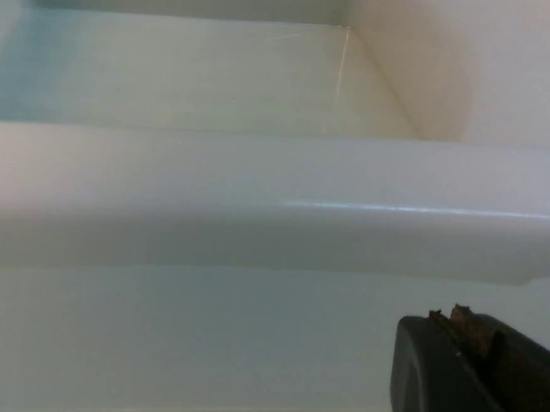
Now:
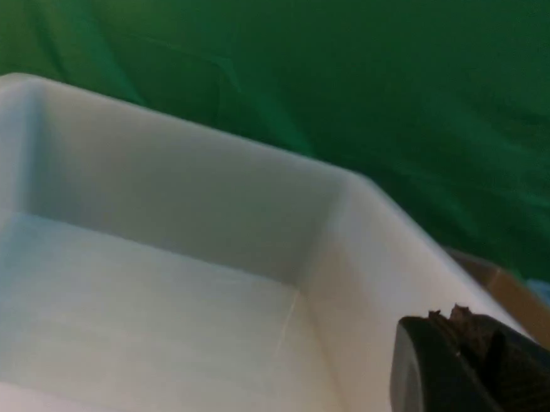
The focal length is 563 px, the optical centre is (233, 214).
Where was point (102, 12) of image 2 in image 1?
out of view
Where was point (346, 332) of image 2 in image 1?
[409, 55]
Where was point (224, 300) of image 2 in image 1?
[268, 55]
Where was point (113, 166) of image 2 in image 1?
out of view
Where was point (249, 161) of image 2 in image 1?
out of view
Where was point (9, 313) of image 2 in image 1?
[44, 107]
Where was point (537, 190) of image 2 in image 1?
out of view
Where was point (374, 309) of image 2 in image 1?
[439, 18]
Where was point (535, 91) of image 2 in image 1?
out of view
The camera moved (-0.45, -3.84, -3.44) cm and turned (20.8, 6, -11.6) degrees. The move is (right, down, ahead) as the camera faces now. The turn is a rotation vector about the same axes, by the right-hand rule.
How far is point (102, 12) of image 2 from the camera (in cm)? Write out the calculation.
In image 1: out of view, so can't triangulate
Depth by eye ~ 61.4 cm
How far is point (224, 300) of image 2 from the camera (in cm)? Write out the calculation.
In image 1: (268, 55)
Lens distortion: small
With the camera's turn undone = (268, 55) rotated by (-20.8, -6, 11.6) degrees = (218, 266)
Parallax in y = 266 - 300 = -34 px
Pixels from centre = 266 - 214 = 52 px
Depth = (focal length * move down - pixels from centre * move ahead) / parallax = (563 * (-3.84) - 52 * (-3.44)) / (-34) = (-2161.92 - (-178.88)) / (-34) = -1983.04 / (-34) = 58.3 cm
